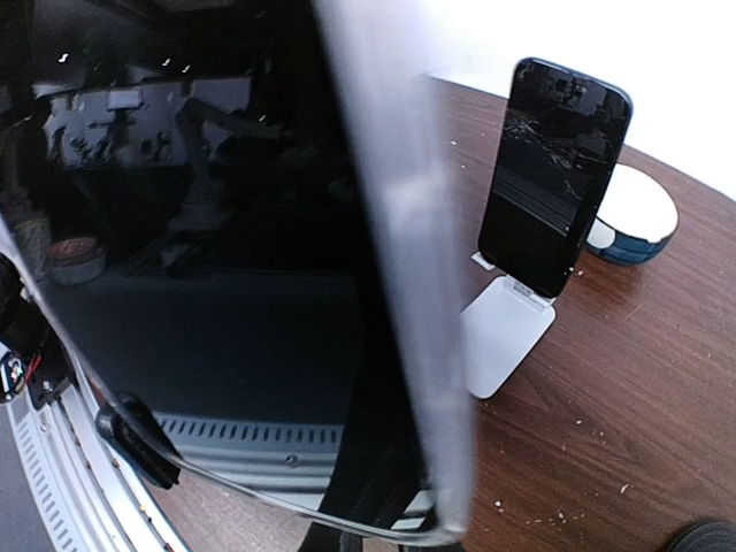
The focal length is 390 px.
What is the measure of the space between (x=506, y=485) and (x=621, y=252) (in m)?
0.229

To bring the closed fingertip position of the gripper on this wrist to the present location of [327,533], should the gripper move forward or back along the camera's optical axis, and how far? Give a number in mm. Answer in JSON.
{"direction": "back", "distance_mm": 28}

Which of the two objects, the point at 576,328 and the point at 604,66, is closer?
the point at 576,328

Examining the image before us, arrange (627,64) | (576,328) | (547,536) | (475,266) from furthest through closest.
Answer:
(627,64)
(475,266)
(576,328)
(547,536)

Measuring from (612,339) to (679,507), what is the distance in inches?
6.31

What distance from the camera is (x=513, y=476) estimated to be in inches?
9.62

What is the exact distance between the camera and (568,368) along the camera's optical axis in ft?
0.953

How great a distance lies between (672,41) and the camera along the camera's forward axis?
0.351 metres

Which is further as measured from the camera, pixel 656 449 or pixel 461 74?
pixel 461 74

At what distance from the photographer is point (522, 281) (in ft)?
0.839

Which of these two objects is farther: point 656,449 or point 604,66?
point 604,66

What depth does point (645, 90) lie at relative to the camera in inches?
16.72

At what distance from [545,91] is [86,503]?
472mm

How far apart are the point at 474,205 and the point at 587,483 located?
0.997ft

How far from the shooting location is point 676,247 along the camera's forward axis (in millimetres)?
351

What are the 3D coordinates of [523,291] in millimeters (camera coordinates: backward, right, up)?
(-333, 135, -16)

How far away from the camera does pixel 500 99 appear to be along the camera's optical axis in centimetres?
57.6

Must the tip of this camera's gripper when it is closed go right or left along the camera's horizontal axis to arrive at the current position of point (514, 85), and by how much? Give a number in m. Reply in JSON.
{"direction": "right", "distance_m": 0.078}

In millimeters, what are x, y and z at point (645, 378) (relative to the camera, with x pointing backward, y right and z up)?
(-271, 234, -90)

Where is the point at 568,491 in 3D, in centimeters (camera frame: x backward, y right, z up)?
(-22.9, 14.2, -15.9)

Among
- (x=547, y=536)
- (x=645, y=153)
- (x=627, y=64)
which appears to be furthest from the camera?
(x=645, y=153)

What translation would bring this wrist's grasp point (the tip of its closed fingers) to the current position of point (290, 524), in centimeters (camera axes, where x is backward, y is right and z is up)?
(-14.7, -6.2, -12.8)

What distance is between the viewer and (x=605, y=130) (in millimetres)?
166

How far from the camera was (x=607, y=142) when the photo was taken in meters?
0.168

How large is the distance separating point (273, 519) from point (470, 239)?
12.32 inches

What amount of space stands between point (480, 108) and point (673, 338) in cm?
43.6

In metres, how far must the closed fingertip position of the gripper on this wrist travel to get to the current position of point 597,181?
0.183
